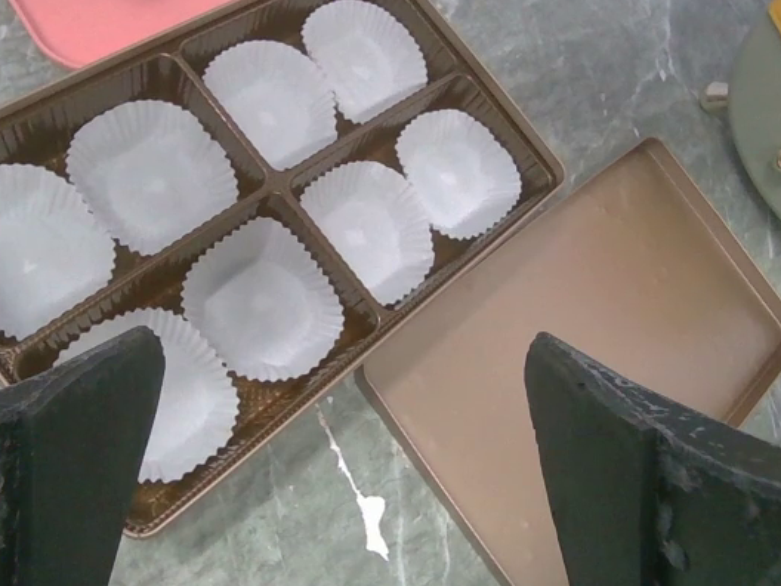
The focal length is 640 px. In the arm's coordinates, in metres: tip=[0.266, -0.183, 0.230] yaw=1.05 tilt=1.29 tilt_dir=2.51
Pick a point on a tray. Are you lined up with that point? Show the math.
Tray: at (21, 133)
Going straight down, the gripper lands at: (219, 432)
Offset right in the picture ≈ -0.113 m
Offset up in the picture ≈ 0.137 m
Picture right, in the arm's axes = (cos(yaw), sin(yaw)) = (cos(1.05), sin(1.05)) = (0.498, 0.867)
Picture up, in the arm's axes = (-sin(yaw), cos(yaw)) = (-0.867, 0.498)
Move = offset right × picture right + offset up × picture up = -0.113 × (0.498, 0.867) + 0.137 × (-0.867, 0.498) = (-0.175, -0.030) m
Target = tip + move = (0.266, -0.183) + (-0.175, -0.030) = (0.091, -0.213) m
Length of the move = √((-0.175)² + (-0.030)²) = 0.178 m
Lined up (within 0.02 m)? 0.178 ≥ 0.02, so no
